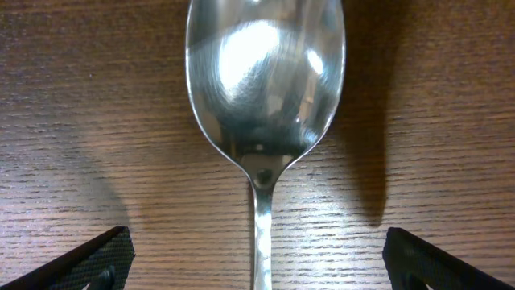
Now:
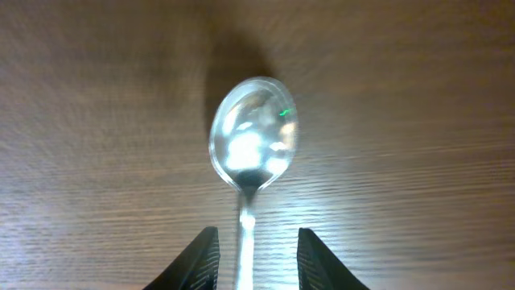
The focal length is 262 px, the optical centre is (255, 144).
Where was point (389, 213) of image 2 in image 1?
[487, 214]
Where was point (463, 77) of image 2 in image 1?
out of view
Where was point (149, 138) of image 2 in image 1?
[87, 87]
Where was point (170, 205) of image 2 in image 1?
[135, 196]
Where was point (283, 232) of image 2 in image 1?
[313, 239]
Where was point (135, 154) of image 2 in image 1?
[69, 114]
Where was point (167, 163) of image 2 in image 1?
[123, 130]
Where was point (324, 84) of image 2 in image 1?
out of view
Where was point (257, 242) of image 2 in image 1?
[272, 253]
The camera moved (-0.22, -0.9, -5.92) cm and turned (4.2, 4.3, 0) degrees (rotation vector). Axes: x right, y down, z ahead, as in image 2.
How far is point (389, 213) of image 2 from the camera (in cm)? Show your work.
Same point in image 1: (487, 214)
Lens distortion: small
With the camera's turn undone = (487, 214) rotated by (-4.2, -4.3, 0) degrees = (459, 230)
Shift in x = 459 - 389 = 70 px
Pixels from centre = 459 - 255 = 204 px
Depth = (focal length × move right - pixels from centre × move ahead) / shift = (262 × (-0.22) - 204 × (-5.92)) / 70 = (-57.64 - (-1207.68)) / 70 = 1150.04 / 70 = 16.4 cm
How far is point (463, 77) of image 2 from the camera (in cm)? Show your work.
Same point in image 1: out of view, so can't triangulate
Depth ≈ 13.6 cm
